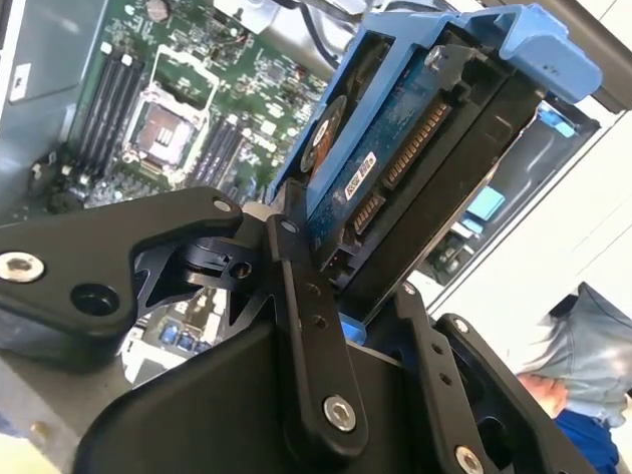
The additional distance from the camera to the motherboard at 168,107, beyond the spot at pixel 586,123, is twelve centimetres.
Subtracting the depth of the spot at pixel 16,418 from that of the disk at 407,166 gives four centimetres.
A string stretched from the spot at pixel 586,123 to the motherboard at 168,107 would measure forty centimetres.
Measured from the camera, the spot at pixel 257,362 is eight centimetres away.
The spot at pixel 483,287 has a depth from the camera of sixty centimetres.
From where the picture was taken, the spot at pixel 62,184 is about forty-seven centimetres away.
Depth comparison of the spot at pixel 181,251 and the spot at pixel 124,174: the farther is the spot at pixel 124,174.
